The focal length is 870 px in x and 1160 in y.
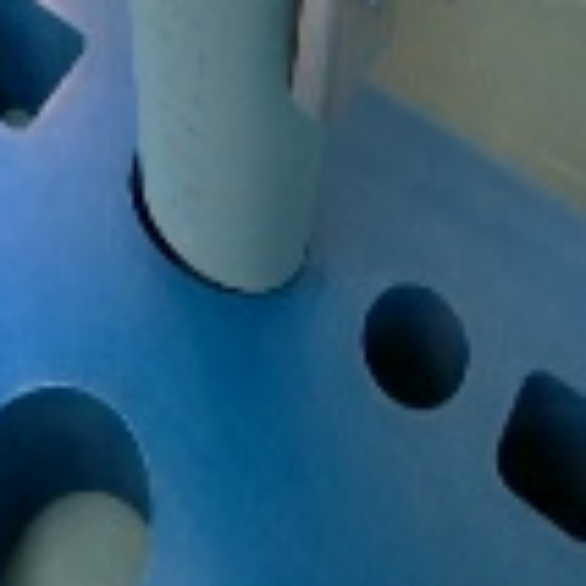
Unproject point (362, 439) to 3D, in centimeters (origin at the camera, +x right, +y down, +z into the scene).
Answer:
(1.4, 2.2, 18.7)

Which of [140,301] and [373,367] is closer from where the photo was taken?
[140,301]

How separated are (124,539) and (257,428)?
57 mm

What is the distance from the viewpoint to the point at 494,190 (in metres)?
0.21

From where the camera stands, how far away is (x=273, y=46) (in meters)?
0.14

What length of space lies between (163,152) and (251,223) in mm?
21

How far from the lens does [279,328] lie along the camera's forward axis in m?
0.20

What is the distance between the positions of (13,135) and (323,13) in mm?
114

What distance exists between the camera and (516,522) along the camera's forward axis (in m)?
0.18

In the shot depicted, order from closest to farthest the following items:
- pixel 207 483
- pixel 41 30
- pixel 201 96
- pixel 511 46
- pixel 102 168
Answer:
1. pixel 201 96
2. pixel 207 483
3. pixel 102 168
4. pixel 41 30
5. pixel 511 46

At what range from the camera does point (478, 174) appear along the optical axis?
8.38 inches

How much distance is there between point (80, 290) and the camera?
19.5 cm

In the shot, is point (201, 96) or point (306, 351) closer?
point (201, 96)

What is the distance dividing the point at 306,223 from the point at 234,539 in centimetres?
5.0

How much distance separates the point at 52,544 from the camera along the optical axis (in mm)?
222

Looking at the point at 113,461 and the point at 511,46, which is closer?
the point at 113,461

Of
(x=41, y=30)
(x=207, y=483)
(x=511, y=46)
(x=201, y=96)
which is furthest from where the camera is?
(x=511, y=46)

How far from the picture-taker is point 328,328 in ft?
0.64

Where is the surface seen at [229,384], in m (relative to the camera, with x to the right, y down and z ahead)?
(-0.014, 0.014, 0.189)

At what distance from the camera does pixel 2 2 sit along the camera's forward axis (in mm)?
237

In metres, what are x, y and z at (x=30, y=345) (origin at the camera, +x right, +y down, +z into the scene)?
(-0.058, 0.009, 0.189)

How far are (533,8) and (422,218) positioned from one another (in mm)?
122

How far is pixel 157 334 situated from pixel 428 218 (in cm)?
6.6
